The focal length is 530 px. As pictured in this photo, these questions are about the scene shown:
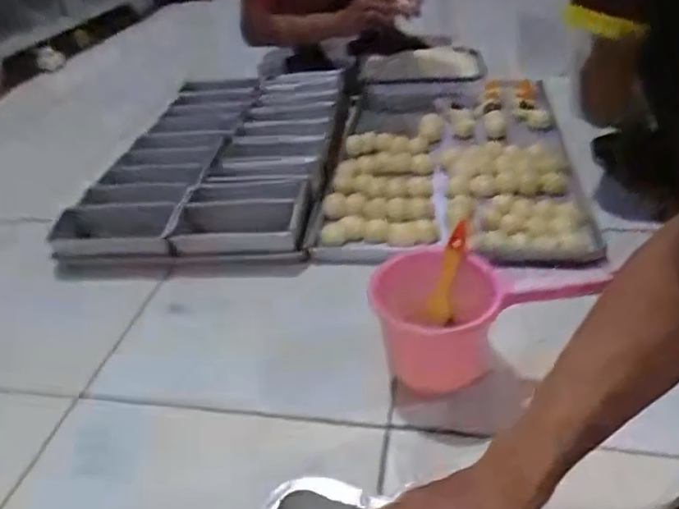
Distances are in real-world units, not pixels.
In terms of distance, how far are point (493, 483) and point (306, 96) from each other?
38.90 inches

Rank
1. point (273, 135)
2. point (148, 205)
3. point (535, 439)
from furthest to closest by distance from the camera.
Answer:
1. point (273, 135)
2. point (148, 205)
3. point (535, 439)

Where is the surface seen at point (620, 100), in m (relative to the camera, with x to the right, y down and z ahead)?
(0.487, -0.267, 0.909)

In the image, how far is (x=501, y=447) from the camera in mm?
380

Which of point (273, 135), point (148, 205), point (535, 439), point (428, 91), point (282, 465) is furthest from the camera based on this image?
point (428, 91)

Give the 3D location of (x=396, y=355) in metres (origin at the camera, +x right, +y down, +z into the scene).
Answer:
(0.064, 0.114, 0.592)

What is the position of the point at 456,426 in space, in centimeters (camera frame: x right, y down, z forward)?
(12.9, 18.8, 57.5)

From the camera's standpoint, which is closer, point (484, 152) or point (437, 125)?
point (484, 152)

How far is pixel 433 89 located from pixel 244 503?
1079mm

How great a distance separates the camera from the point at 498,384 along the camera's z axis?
0.589 m

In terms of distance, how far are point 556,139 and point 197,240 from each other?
2.266ft

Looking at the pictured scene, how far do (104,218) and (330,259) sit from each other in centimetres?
39.6

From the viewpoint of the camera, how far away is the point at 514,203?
878 mm

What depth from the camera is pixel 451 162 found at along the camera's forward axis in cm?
101.9

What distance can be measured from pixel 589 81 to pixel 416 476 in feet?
2.279

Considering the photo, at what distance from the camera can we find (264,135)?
3.551ft

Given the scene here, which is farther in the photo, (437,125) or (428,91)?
(428,91)

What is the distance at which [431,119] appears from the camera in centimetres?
108.8

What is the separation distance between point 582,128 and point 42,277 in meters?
0.984

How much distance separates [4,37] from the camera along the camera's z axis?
2.248 meters

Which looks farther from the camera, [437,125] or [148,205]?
[437,125]

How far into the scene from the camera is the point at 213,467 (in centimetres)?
58.0

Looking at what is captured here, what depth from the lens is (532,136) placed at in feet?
3.332
